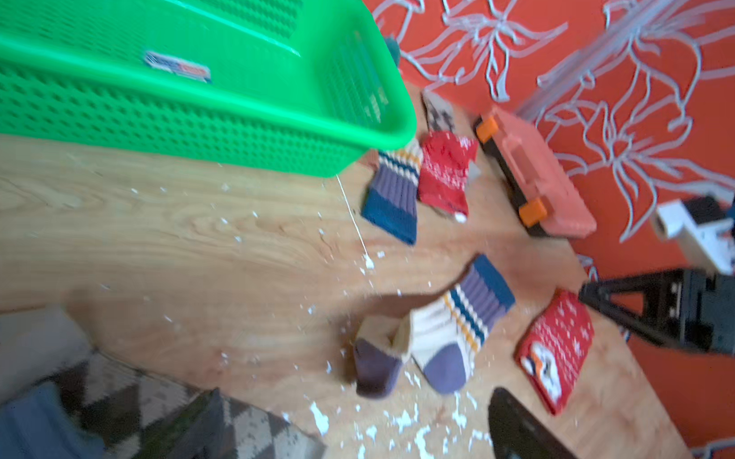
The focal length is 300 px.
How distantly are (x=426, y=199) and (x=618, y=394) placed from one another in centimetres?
38.8

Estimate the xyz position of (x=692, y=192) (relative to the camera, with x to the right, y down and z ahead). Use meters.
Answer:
(0.567, -0.060, 0.559)

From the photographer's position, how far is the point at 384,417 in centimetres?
23.2

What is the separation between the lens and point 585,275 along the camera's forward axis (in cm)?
60.0

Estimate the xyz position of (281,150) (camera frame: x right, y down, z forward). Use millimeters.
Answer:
(-72, -61, 247)

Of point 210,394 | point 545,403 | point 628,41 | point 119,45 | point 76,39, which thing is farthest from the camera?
point 628,41

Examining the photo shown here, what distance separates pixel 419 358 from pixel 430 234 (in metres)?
0.16

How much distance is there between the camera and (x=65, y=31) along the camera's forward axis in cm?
22.9

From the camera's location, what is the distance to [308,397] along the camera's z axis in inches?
8.20

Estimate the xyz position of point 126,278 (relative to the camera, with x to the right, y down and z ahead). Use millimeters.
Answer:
(-151, 29, 180)

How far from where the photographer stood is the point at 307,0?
363 millimetres

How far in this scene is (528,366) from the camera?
34.8cm

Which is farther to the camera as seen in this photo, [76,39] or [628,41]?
[628,41]

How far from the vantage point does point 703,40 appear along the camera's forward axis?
0.57 metres

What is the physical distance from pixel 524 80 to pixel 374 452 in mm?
762

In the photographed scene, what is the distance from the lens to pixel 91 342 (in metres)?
0.16

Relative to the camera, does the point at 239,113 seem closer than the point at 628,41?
Yes

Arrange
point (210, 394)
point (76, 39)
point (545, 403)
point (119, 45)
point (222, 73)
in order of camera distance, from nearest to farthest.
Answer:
point (210, 394), point (76, 39), point (119, 45), point (222, 73), point (545, 403)

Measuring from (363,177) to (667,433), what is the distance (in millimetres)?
581

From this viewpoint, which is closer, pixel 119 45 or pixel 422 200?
pixel 119 45

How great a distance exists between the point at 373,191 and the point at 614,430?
0.42 meters

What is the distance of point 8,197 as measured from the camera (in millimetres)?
166

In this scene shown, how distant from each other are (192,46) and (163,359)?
283 mm
